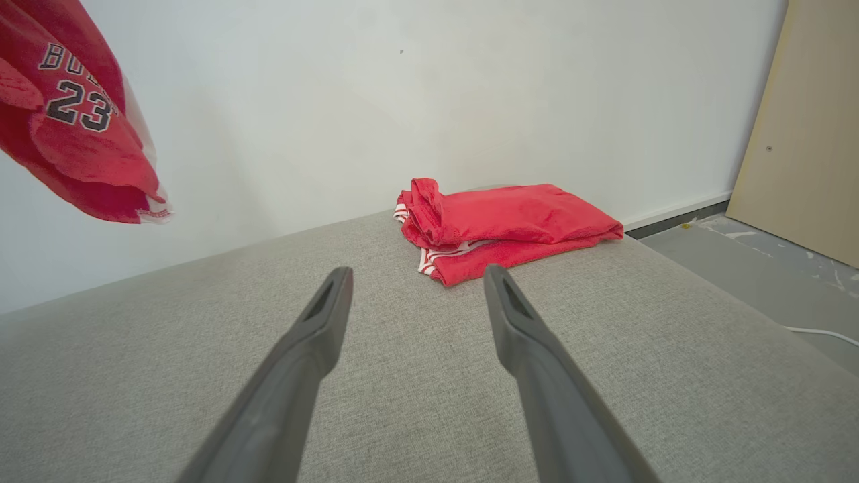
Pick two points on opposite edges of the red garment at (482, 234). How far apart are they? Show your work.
Actual span ~ 20.4 cm
Opposite edges: (402, 230), (600, 240)
Span in pixels = sqrt((600 - 402)**2 + (240 - 230)**2) = 198 px
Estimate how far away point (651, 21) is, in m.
0.63
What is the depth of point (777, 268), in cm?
72.0
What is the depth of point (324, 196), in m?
0.61
